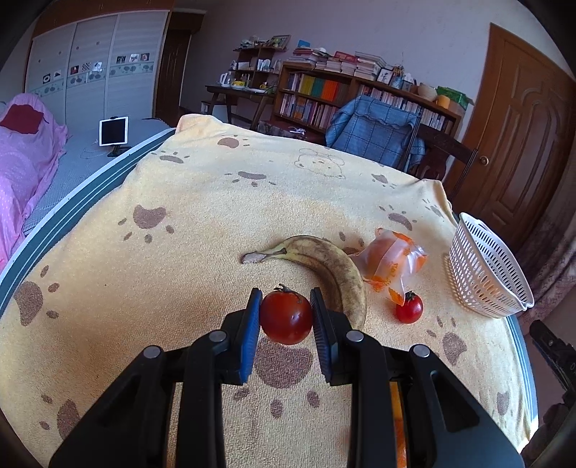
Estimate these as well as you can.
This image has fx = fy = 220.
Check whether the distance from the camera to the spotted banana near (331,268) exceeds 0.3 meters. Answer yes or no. no
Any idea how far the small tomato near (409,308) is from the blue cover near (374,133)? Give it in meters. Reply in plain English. My estimate is 1.31 meters.
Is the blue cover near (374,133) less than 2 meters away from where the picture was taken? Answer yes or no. yes
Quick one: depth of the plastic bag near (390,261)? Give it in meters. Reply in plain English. About 0.19 meters from the camera.
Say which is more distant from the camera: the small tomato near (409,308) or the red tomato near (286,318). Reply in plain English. It would be the small tomato.
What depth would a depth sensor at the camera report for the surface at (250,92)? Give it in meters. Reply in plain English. I'd say 1.78 meters.
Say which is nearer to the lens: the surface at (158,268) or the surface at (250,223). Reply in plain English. The surface at (158,268), it seems.
